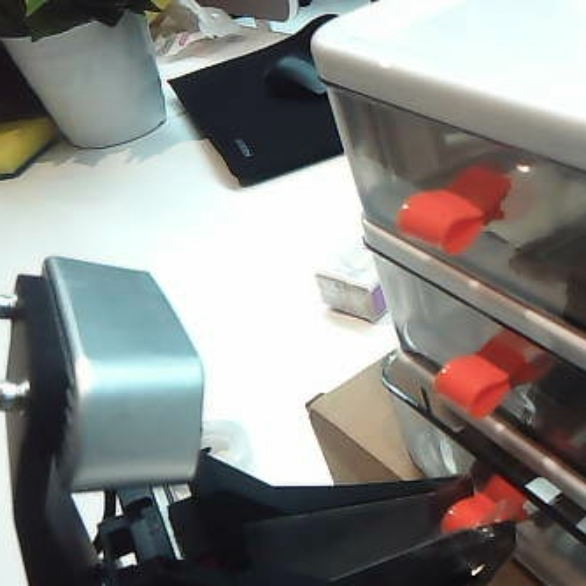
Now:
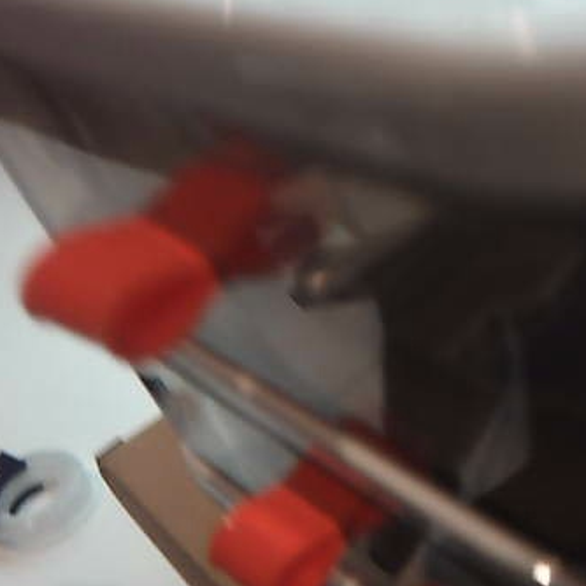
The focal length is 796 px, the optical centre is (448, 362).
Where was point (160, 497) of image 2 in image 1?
[362, 424]
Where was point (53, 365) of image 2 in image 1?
[207, 354]
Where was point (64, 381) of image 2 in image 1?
[218, 367]
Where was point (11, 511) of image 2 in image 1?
hidden
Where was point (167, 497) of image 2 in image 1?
[367, 424]
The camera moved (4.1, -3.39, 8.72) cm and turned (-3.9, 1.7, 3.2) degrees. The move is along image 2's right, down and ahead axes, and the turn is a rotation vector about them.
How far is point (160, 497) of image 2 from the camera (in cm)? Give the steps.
In image 1: (362, 424)
Lens distortion: small
With the camera's turn undone = (362, 424) rotated by (3.9, -1.7, -3.2) degrees = (340, 375)
Parallax in x = 340 - 160 = 180 px
Pixels from centre = 340 - 448 = -108 px
Depth = (focal length × move right - pixels from centre × move ahead) / parallax = (796 × 4.1 - (-108) × 8.72) / 180 = (3263.6 - (-941.76)) / 180 = 4205.36 / 180 = 23.4 cm
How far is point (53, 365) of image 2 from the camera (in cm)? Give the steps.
In image 1: (207, 354)
Lens distortion: small
With the camera's turn undone = (207, 354) rotated by (3.9, -1.7, -3.2) degrees = (179, 314)
Parallax in x = 179 - 53 = 126 px
Pixels from centre = 179 - 448 = -269 px
Depth = (focal length × move right - pixels from centre × move ahead) / parallax = (796 × 4.1 - (-269) × 8.72) / 126 = (3263.6 - (-2345.68)) / 126 = 5609.28 / 126 = 44.5 cm
